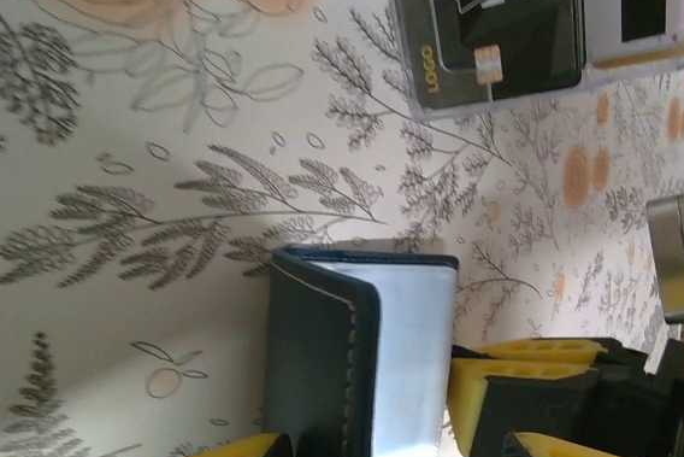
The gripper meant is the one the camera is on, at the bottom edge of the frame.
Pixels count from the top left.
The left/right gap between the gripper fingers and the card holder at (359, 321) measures 0.3 inches left.
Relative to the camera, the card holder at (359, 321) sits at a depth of 3.3 inches.
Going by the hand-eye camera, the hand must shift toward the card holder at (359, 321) up.
